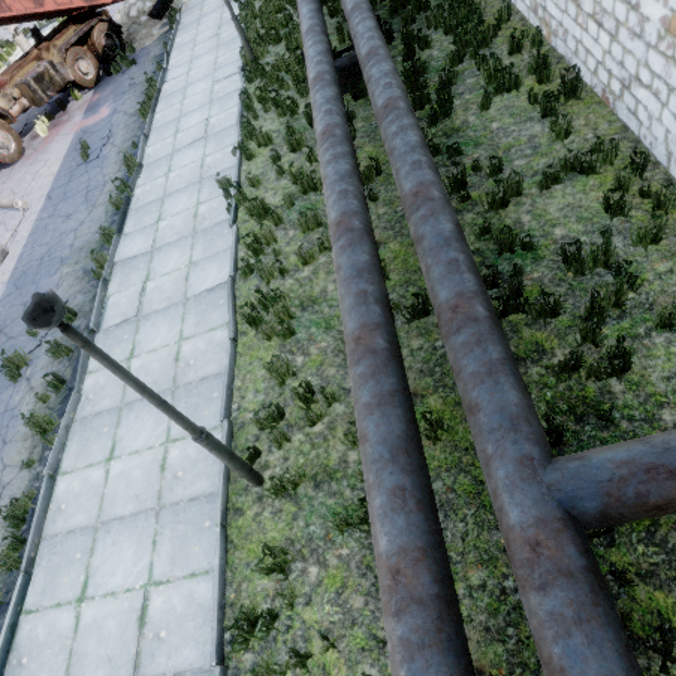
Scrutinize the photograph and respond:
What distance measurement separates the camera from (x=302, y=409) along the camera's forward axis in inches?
243

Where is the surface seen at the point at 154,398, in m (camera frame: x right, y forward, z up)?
(-1.69, 4.38, -0.58)

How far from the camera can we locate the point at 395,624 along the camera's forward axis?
324cm

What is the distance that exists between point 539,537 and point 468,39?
10.5m

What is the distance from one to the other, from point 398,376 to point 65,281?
9361 millimetres

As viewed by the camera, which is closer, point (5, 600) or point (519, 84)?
point (5, 600)

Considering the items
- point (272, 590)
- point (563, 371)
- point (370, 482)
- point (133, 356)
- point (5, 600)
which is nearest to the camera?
point (370, 482)

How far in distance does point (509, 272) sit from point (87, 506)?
6.75 m

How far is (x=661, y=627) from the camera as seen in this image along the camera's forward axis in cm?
352

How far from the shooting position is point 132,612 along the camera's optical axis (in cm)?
533

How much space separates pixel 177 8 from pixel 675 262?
75.0 ft

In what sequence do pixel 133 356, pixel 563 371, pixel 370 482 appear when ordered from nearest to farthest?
pixel 370 482 < pixel 563 371 < pixel 133 356

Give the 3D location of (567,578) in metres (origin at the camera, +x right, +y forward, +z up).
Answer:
(1.54, 3.03, -1.62)

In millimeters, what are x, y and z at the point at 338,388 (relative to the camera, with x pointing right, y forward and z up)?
(12, 6372, -706)

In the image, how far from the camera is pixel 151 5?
2135 centimetres

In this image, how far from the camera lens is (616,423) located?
475cm

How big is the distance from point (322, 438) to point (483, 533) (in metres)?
2.25

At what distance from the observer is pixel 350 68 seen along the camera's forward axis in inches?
438

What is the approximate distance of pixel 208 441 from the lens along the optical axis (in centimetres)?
497

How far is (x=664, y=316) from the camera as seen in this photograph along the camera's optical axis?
5.23 meters

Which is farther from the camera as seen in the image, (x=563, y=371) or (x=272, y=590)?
(x=563, y=371)

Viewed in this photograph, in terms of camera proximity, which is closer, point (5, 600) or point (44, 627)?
point (44, 627)

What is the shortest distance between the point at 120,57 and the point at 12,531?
19.0 meters
